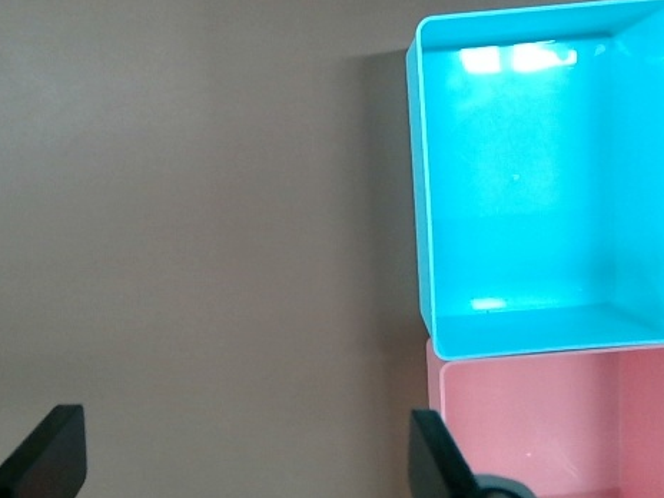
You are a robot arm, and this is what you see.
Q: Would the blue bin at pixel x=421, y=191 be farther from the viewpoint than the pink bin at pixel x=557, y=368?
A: Nope.
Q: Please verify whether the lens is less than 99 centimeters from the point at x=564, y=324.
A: Yep.
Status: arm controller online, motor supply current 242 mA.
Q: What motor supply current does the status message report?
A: The reported motor supply current is 242 mA.
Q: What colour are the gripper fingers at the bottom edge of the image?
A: The gripper fingers are black.
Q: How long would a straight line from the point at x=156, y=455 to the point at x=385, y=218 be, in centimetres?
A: The direct distance between the point at x=156, y=455 and the point at x=385, y=218 works out to 38.5 centimeters.
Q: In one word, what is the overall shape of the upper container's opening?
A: Rectangular
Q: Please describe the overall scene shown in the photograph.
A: The photograph shows a plain greyish-brown surface viewed from above, with an empty blue bin and a pink bin next to each other on the right. Two dark gripper fingers are visible along the bottom edge.
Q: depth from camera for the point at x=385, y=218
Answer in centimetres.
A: From the viewpoint of this photo, the point at x=385, y=218 is 61.6 centimeters away.
